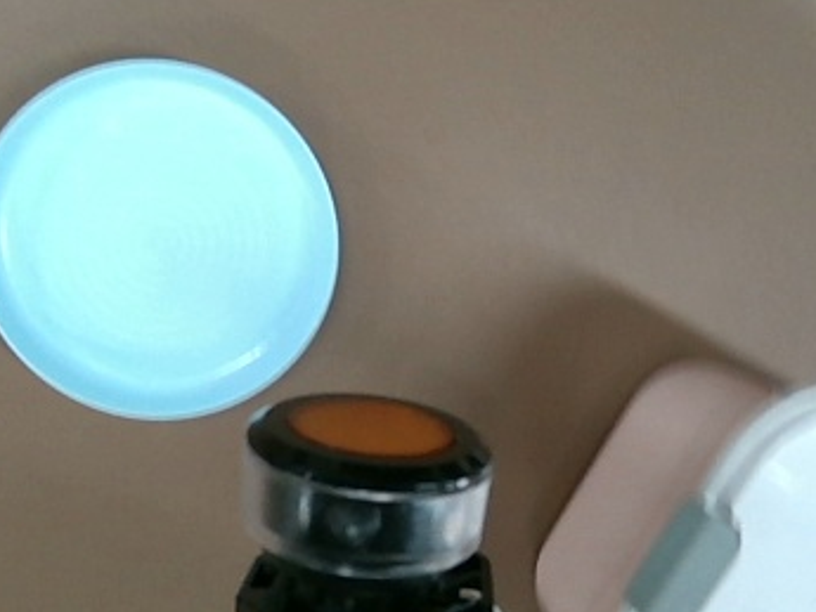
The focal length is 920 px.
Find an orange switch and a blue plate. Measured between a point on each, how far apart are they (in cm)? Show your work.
Orange switch: pixel (365, 490), depth ≈ 11.8 cm
Blue plate: pixel (154, 235), depth ≈ 48.5 cm
Offset in the image plane ≈ 15.3 cm
Depth offset = 48.5 - 11.8 = 36.7 cm
Total distance = √(offset in the image plane² + depth offset²) = √(15.3² + 36.7²) = 39.8 cm
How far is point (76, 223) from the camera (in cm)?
47.4
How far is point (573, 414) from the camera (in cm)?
58.3
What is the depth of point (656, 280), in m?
0.568
